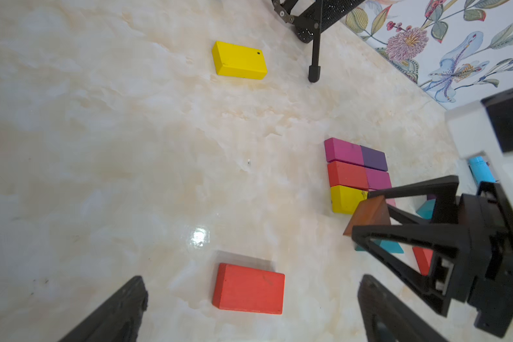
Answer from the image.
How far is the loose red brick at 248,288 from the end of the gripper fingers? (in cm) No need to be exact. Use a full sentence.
Distance from the claw tips to the loose red brick at 248,288 is estimated at 9cm.
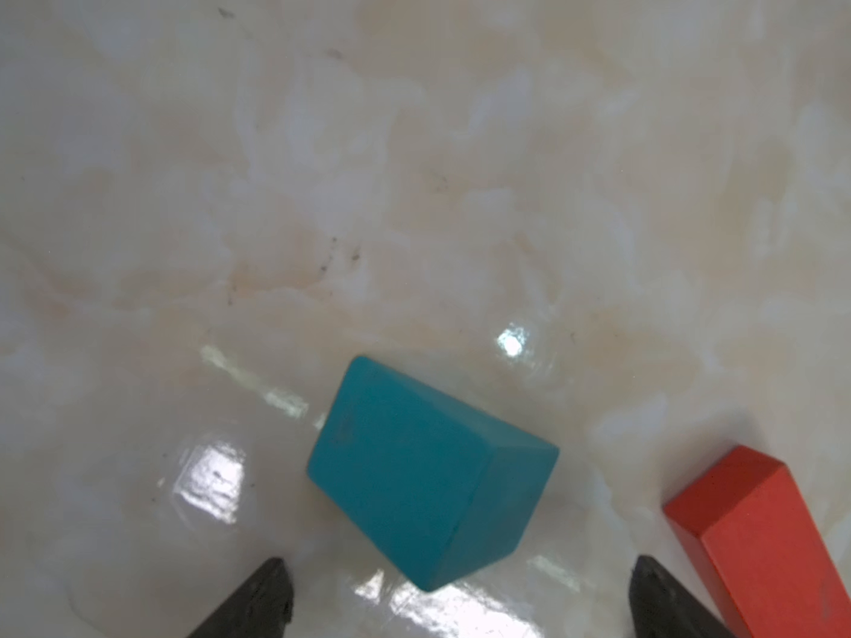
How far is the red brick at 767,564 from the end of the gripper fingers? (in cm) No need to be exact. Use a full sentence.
Distance from the claw tips to the red brick at 767,564 is estimated at 8cm.
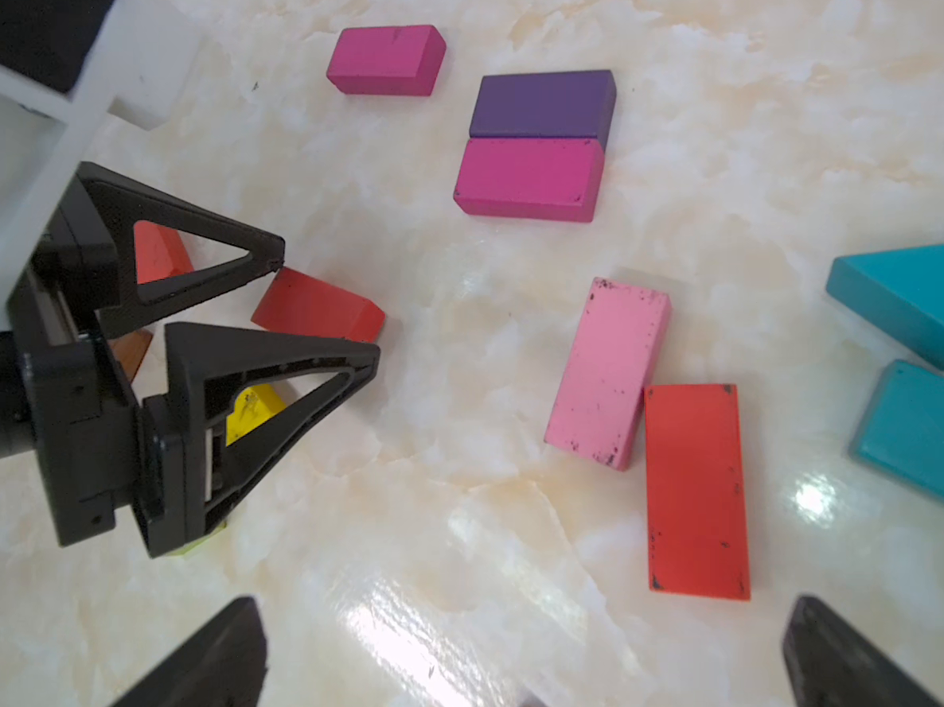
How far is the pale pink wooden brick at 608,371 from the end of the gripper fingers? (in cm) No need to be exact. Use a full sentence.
Distance from the claw tips to the pale pink wooden brick at 608,371 is estimated at 11cm.
